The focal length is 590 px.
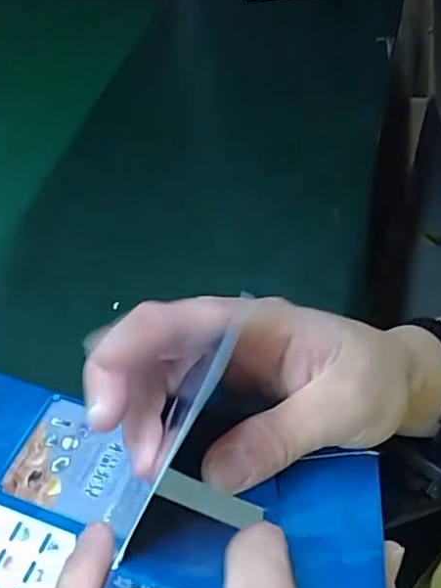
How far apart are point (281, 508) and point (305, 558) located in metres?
0.020

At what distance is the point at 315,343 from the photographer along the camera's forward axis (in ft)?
0.689

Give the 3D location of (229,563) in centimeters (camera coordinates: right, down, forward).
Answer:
(0.2, 7.2, 15.8)

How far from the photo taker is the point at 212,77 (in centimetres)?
84.3

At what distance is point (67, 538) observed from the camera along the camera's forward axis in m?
0.363

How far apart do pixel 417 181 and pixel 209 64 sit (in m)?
0.750

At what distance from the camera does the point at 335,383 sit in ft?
0.673

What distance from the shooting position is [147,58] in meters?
0.832

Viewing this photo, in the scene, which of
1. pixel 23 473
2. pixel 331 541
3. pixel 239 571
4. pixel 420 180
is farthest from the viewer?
pixel 420 180

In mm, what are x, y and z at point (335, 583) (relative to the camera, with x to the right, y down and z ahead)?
(35, 87, 176)

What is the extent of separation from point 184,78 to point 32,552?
668 mm

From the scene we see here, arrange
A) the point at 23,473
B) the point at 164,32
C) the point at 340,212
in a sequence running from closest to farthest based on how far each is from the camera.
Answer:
1. the point at 23,473
2. the point at 340,212
3. the point at 164,32

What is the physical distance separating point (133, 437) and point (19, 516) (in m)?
0.210

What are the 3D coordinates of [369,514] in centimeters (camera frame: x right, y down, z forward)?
(5.1, 7.6, 20.1)

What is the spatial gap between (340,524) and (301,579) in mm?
27

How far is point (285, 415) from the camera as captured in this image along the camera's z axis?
202mm

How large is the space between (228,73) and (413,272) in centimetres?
72.5

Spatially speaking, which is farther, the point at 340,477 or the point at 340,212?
the point at 340,212

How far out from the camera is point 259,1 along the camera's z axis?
779 mm

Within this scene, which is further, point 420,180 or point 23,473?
point 420,180

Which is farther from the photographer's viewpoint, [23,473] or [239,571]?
[23,473]

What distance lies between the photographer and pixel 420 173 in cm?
141.2

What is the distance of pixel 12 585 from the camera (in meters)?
0.346
